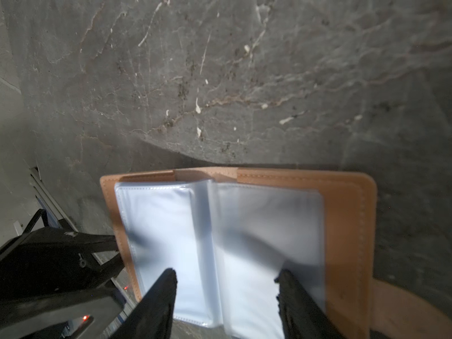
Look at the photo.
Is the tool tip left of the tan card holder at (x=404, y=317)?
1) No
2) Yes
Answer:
2
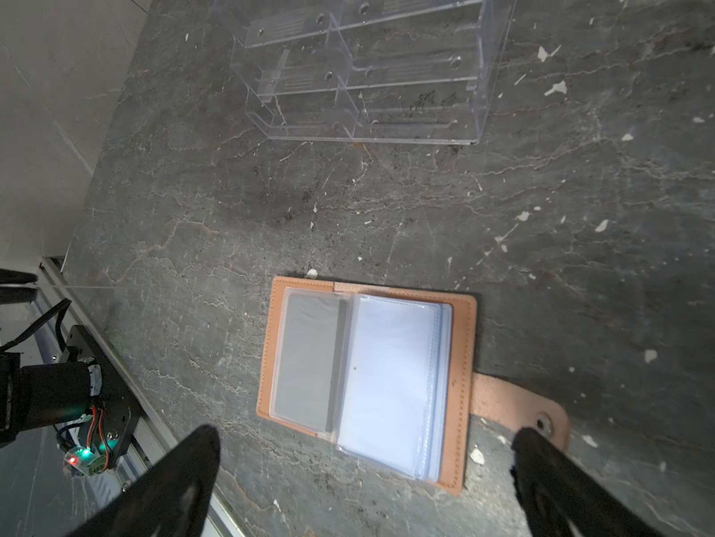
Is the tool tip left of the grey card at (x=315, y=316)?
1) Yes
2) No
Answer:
2
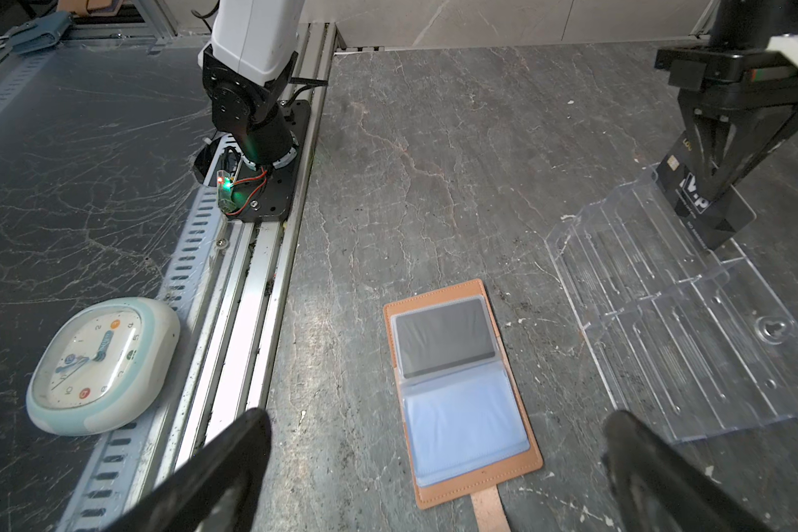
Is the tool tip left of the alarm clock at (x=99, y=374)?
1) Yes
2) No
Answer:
2
